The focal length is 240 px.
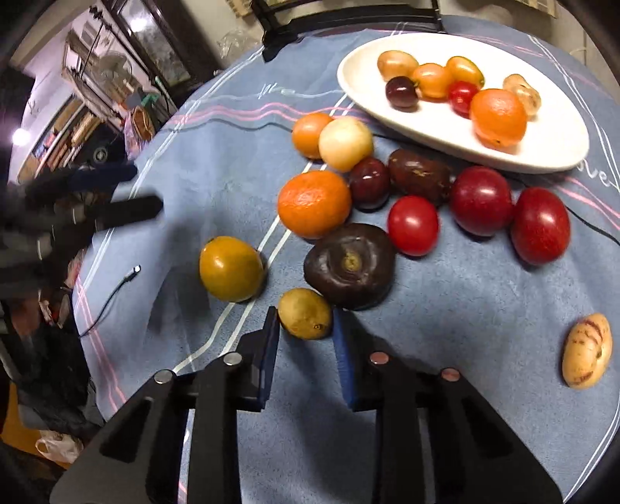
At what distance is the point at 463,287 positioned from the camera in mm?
107

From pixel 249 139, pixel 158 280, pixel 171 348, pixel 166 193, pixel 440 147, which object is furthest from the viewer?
pixel 166 193

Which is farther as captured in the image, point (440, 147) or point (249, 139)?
point (249, 139)

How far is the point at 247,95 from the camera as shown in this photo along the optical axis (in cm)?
28.4

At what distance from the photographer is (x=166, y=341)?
0.507 feet

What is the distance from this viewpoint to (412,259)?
12.4 cm

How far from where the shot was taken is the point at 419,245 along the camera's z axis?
0.359 ft

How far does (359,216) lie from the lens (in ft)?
0.484

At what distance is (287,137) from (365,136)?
9.8cm

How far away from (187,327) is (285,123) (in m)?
0.204

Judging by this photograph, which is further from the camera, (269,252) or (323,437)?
(269,252)

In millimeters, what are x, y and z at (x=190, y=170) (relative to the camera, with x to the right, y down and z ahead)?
(-137, -97, 244)

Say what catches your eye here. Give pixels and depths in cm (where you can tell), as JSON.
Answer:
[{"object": "white oval plate", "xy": [562, 127]}, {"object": "dark purple fruit", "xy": [349, 265], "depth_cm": 11.5}, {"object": "yellow-orange fruit", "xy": [230, 268], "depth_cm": 12.6}, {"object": "speckled yellow fruit", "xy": [586, 351]}, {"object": "small yellow-green fruit", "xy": [306, 313], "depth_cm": 11.0}]

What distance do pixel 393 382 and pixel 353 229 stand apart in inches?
3.12

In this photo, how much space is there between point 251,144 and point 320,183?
0.423 ft

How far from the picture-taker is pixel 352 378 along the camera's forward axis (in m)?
0.070

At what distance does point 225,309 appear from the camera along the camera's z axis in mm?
151

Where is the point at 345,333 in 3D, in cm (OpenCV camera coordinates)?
(1.6, 3.4, 9.4)
